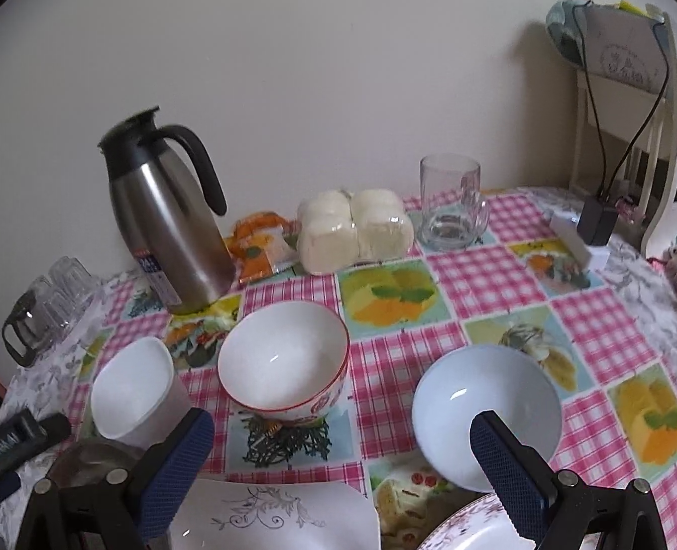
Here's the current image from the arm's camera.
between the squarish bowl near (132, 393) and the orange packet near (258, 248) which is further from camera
The orange packet.
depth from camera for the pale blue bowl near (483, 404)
About 213 millimeters.
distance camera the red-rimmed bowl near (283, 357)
About 299 millimeters.
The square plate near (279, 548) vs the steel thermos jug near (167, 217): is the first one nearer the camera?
Yes.
